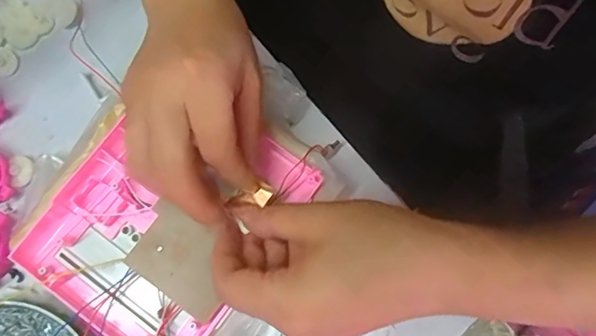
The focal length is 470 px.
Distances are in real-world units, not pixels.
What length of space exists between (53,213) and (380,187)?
0.750 feet

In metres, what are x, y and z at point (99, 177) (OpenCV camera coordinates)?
(-0.134, 0.007, 0.314)

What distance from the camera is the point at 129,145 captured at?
0.251 meters

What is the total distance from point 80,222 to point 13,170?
0.258 feet

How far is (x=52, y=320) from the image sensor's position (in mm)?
311

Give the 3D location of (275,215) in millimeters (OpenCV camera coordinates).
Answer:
(-13, 26, 259)

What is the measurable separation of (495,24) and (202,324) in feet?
0.786

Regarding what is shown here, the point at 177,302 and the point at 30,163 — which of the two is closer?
the point at 177,302

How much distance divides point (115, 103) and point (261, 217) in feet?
0.450

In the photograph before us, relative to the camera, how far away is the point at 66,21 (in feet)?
1.224

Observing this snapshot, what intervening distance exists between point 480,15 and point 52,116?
0.307 m

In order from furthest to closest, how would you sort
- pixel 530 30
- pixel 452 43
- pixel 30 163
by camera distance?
1. pixel 30 163
2. pixel 452 43
3. pixel 530 30

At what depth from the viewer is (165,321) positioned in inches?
11.45

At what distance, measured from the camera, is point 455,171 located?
0.435m

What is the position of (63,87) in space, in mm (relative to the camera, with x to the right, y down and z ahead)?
(-184, -62, 366)

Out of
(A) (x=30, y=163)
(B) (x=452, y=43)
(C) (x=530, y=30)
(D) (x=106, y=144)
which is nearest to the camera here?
(C) (x=530, y=30)

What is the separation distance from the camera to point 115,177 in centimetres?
31.7

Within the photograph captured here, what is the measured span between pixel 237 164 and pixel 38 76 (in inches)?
8.34

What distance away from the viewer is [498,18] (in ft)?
0.798

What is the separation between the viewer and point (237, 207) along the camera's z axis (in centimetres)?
29.1

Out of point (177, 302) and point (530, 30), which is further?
point (177, 302)

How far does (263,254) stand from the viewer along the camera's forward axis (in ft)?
0.919
